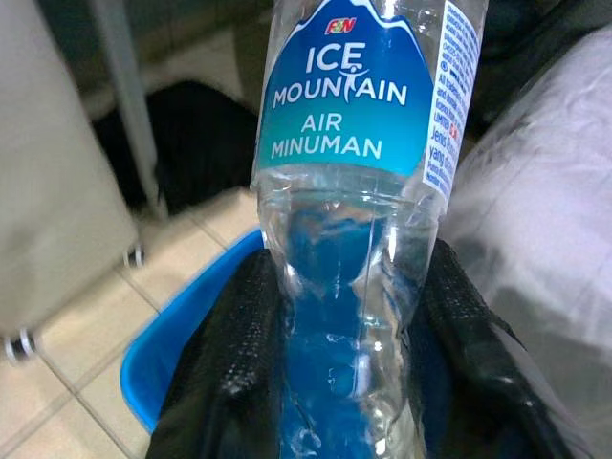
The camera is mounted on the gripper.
From the camera's viewpoint, the farther of the spot at (209, 151) and the bottle near (355, 143) is the spot at (209, 151).
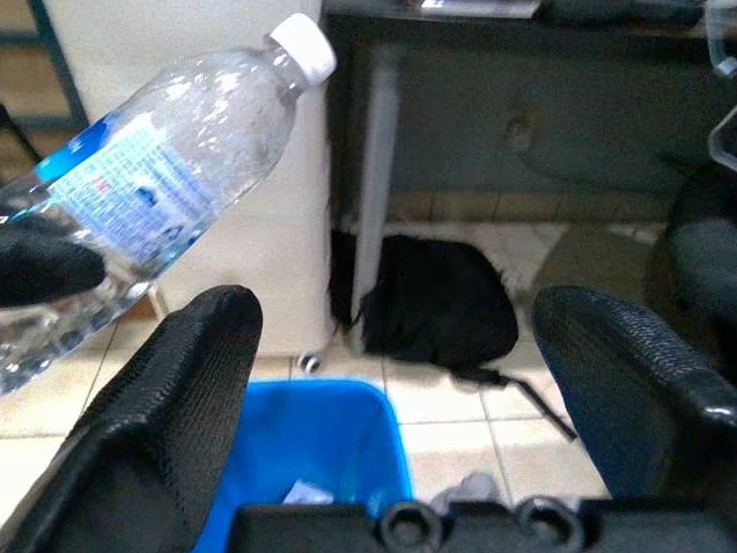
From the camera's viewpoint, the farther of the bottle near (172, 148) and the spot at (182, 367) is the bottle near (172, 148).
